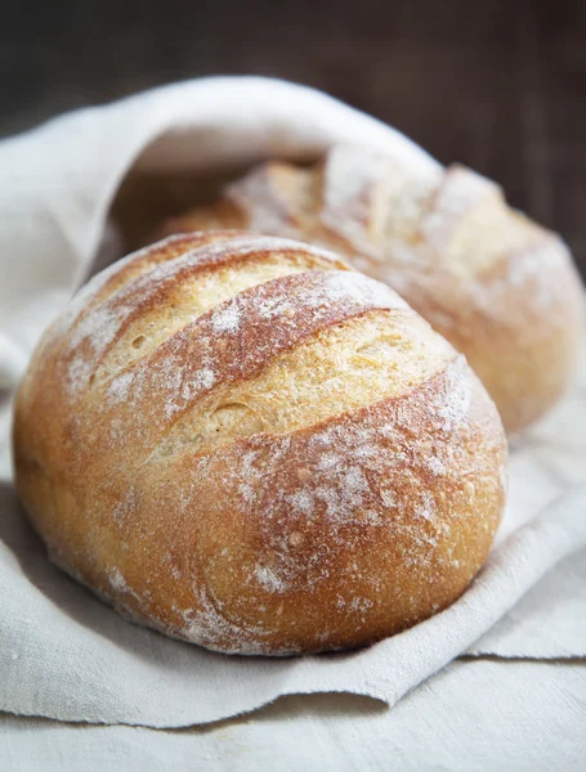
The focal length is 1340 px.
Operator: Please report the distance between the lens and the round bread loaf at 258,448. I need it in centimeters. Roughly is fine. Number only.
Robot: 48
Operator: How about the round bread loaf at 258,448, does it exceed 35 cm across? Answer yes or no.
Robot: no
